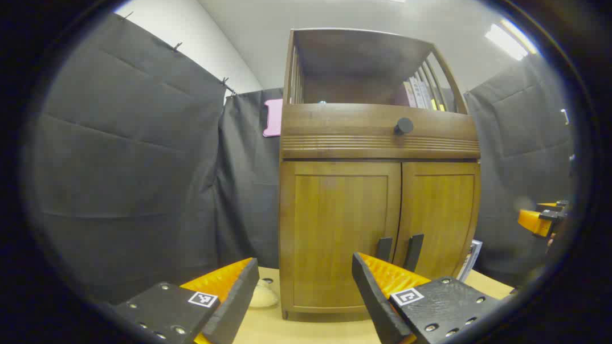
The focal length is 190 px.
> Give the depth of pixel (270,200) relative to the camera. In metres, please. Answer in JSON.
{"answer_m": 1.401}
> How far is pixel (452,176) from me, looking through this camera? In metres, please. Answer in JSON.
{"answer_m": 0.421}
> What's the depth to pixel (300,192)? In metres, please. Answer in JSON.
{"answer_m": 0.458}
> What's the distance to pixel (170,120) from the camera position? In metres, please. Answer in JSON.
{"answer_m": 1.084}
> Please tell me the depth of pixel (150,118) as seen from the camera. In metres, please. Answer in JSON.
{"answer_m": 0.895}
> From the camera, how far is pixel (327,112)? In metres, please. Answer in JSON.
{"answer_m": 0.466}
> At what distance from the camera does pixel (401,125) appear? In metres, please. Answer in JSON.
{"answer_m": 0.421}
